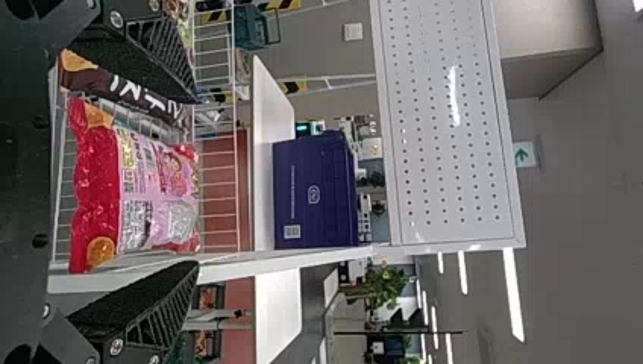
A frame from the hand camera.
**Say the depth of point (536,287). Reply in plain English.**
Roughly 3.03 m.

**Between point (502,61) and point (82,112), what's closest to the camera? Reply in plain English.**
Pretty sure it's point (82,112).

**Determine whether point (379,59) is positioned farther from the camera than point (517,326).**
No

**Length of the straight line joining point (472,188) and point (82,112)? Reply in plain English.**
Roughly 0.50 m in a straight line.

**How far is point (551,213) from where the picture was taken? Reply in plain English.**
Approximately 2.75 m.

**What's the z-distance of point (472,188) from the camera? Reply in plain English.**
Looks like 0.49 m.

